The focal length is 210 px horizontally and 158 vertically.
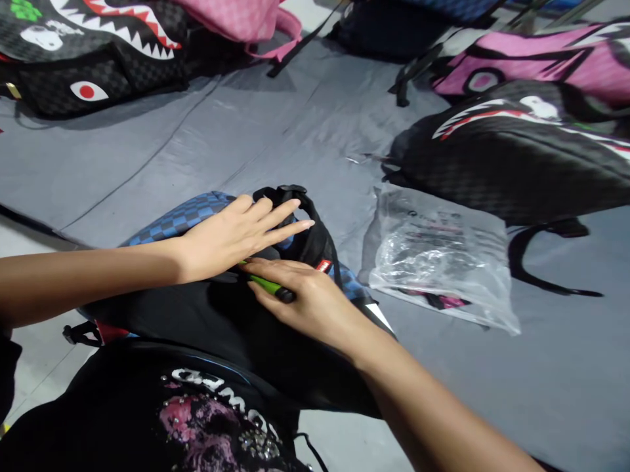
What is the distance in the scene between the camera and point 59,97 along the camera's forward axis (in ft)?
0.829

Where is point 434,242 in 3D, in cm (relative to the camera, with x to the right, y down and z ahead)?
(19.6, 1.6, 57.0)

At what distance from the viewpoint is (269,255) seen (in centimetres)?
32.3

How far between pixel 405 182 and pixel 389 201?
9.5cm

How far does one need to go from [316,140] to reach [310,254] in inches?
19.85

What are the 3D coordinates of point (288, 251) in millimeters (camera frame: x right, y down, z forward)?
(-33, 29, 323)

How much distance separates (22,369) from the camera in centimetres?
45.8

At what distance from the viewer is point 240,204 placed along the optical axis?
0.219 metres

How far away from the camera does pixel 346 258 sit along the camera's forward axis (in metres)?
0.520

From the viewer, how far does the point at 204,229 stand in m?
0.185

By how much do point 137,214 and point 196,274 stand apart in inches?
11.62

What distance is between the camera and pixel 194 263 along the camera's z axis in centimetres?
16.1

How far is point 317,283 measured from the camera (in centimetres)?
22.2

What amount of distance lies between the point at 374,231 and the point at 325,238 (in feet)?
0.939

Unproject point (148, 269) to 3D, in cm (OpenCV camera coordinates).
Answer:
(-12.2, 3.7, 13.2)

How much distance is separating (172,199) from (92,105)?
0.387m

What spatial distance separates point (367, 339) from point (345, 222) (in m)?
0.378

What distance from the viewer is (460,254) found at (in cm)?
57.0
